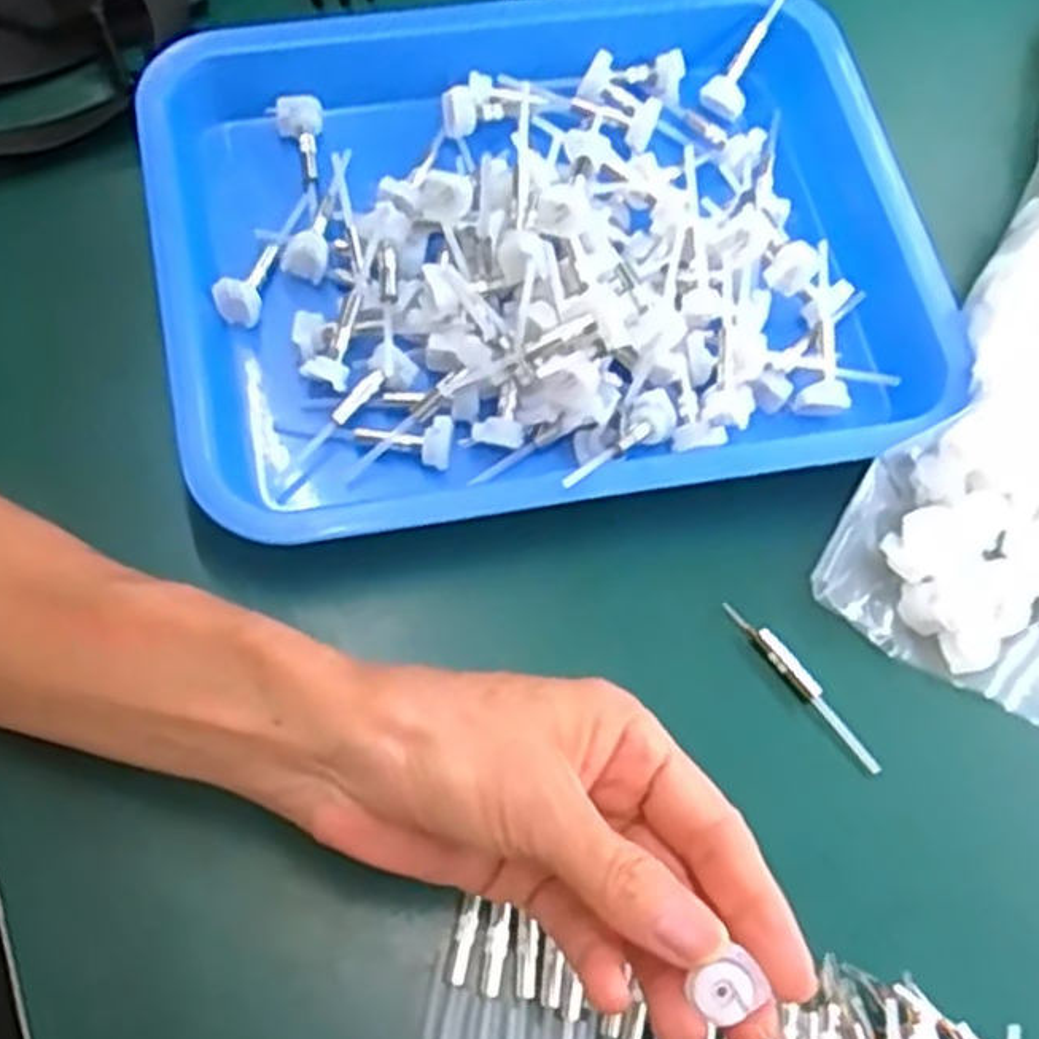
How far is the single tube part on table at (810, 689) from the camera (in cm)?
36.5
